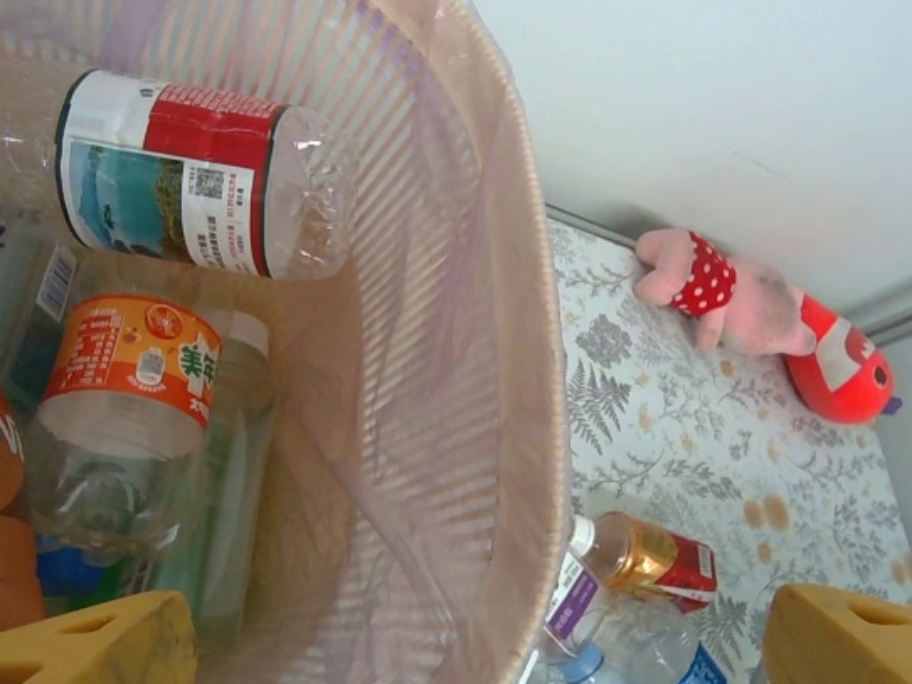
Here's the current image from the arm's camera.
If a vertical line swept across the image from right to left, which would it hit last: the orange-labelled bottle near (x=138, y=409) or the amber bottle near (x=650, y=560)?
the orange-labelled bottle

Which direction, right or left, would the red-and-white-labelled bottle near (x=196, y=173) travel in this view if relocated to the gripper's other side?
right

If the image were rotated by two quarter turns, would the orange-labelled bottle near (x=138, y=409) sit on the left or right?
right

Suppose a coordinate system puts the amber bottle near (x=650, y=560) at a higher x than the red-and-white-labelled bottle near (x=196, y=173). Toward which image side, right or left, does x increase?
right

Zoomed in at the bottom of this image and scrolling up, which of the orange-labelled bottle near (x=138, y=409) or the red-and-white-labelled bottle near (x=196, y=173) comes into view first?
the orange-labelled bottle

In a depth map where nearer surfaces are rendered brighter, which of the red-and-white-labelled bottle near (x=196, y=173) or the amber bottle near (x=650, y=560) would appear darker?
the amber bottle

